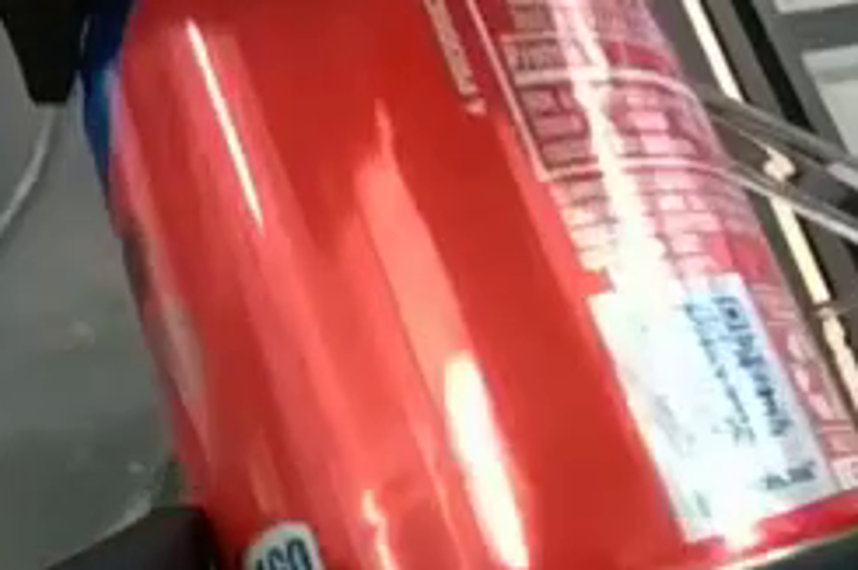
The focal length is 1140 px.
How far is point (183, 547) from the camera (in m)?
0.10
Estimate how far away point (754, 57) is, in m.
0.31
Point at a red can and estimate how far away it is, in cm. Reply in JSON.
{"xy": [513, 421], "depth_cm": 8.8}
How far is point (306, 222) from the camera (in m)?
0.10
